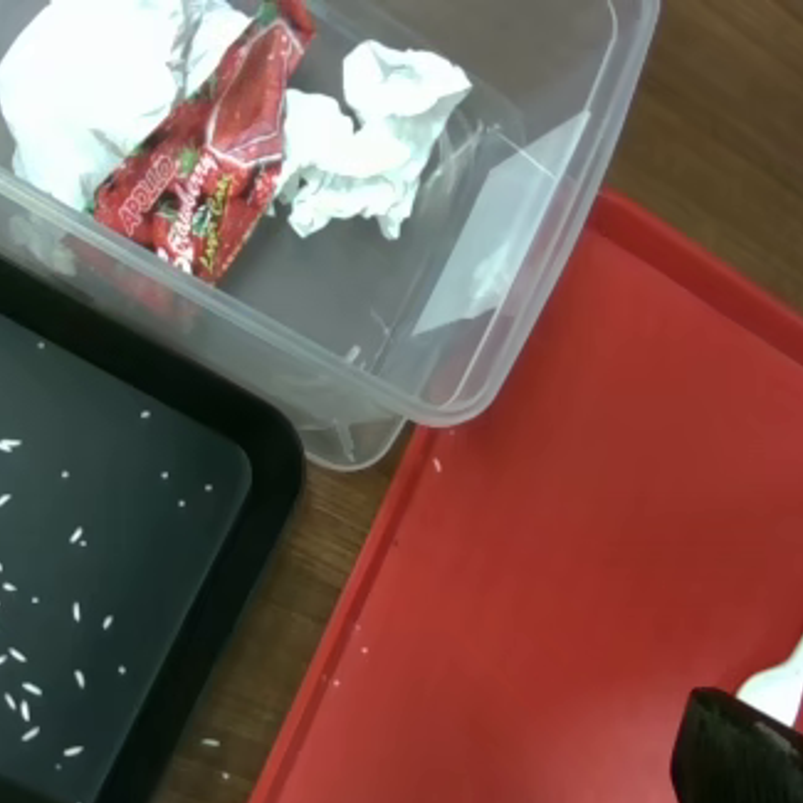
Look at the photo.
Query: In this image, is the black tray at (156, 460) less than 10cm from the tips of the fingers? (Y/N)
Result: N
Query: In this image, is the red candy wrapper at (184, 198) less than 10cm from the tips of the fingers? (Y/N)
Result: N
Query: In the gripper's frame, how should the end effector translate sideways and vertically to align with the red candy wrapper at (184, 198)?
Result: left by 4.1cm, up by 2.4cm
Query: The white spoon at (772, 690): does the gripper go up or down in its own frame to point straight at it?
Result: down
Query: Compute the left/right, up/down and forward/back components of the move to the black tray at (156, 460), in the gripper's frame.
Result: left by 5.2cm, down by 6.8cm, forward by 20.4cm
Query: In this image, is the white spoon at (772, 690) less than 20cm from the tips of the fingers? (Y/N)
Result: N
